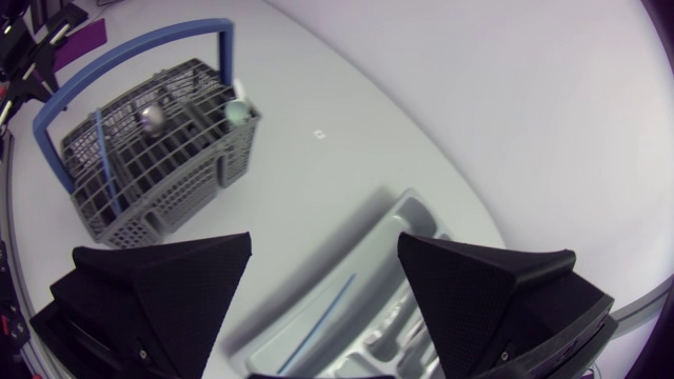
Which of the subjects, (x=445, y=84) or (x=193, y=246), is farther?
(x=445, y=84)

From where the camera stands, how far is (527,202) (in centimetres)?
44.8

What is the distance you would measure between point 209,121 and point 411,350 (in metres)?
0.419

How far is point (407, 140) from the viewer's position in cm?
52.2

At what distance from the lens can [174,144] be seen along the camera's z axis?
197 mm

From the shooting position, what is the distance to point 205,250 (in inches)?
2.57

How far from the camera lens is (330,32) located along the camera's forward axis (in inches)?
23.93

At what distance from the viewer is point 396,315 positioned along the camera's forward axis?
12.20 inches

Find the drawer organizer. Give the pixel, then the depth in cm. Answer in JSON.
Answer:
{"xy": [363, 264], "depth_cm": 33.6}

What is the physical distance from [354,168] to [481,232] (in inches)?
14.08

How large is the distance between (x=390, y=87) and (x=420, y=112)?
0.339 feet

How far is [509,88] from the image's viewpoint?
37.6 cm

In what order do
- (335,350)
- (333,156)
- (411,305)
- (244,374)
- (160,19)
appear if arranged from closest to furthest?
(244,374), (335,350), (411,305), (333,156), (160,19)

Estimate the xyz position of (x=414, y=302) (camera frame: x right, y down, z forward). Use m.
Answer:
(0.135, 0.195, 0.319)

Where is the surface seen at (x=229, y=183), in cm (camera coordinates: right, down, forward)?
(-13.7, 0.9, 31.4)

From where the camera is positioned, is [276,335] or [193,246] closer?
[193,246]

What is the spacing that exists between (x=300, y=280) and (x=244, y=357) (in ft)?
0.423

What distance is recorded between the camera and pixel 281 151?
1.264 ft
